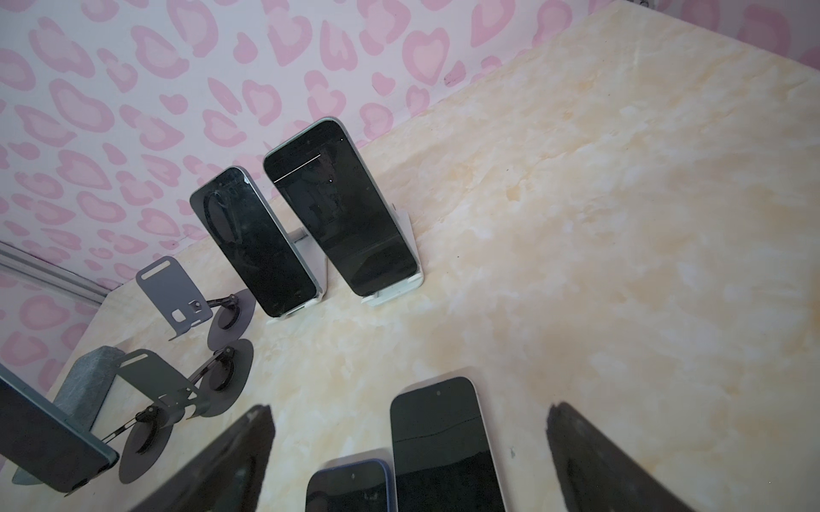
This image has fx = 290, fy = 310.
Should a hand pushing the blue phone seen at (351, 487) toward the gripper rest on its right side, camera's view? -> no
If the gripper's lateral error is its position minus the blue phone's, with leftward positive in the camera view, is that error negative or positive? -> negative
